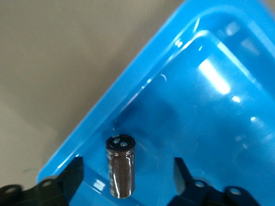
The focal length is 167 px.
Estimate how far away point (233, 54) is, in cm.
13.7
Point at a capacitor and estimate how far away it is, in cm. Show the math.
Location: (120, 165)
Endpoints: (108, 166), (134, 166)
Size in pixels = 134 - 108 = 26 px
True size: about 2.6 cm
Distance = focal length * true size / size in pixels = 167 * 2.6 / 26 = 16.7 cm
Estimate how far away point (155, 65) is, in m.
0.121
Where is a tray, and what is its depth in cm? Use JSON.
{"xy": [86, 129], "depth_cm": 14.1}
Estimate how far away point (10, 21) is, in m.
0.147
